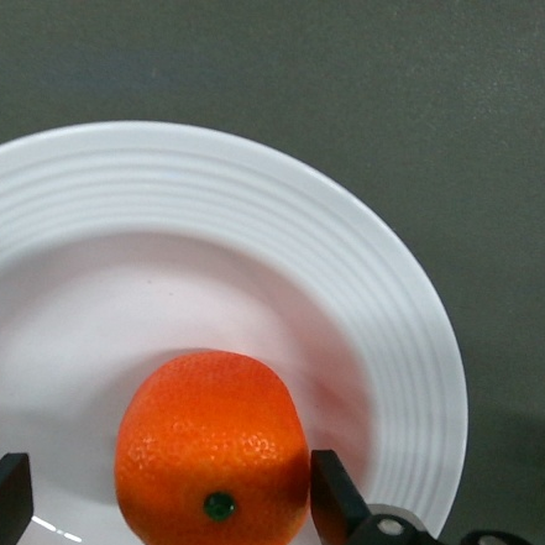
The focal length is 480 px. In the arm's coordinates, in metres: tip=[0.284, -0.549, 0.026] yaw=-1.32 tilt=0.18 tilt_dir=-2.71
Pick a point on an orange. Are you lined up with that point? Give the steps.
Orange: at (211, 476)
Where the gripper would land: (172, 483)
Error right in the image ≈ 0.013 m
Error up in the image ≈ 0.022 m
Image right, in the arm's axes = (cos(yaw), sin(yaw)) = (cos(-1.32), sin(-1.32)) = (0.248, -0.969)
Image up, in the arm's axes = (-sin(yaw), cos(yaw)) = (0.969, 0.248)
Move = error right × image right + error up × image up = 0.013 × (0.248, -0.969) + 0.022 × (0.969, 0.248) = (0.025, -0.007) m
Target = tip + move = (0.284, -0.549) + (0.025, -0.007) = (0.309, -0.556) m
Length of the move = √(0.025² + (-0.007)²) = 0.026 m
Lined up (within 0.02 m)? 0.026 ≥ 0.02, so no
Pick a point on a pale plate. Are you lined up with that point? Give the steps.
Pale plate: at (148, 184)
Where the gripper would land: (172, 483)
Error right in the image ≈ -0.004 m
Error up in the image ≈ 0.099 m
Image right, in the arm's axes = (cos(yaw), sin(yaw)) = (cos(-1.32), sin(-1.32)) = (0.248, -0.969)
Image up, in the arm's axes = (-sin(yaw), cos(yaw)) = (0.969, 0.248)
Move = error right × image right + error up × image up = -0.004 × (0.248, -0.969) + 0.099 × (0.969, 0.248) = (0.095, 0.028) m
Target = tip + move = (0.284, -0.549) + (0.095, 0.028) = (0.379, -0.521) m
Length of the move = √(0.095² + 0.028²) = 0.099 m
Lined up (within 0.02 m)? 0.099 ≥ 0.02, so no
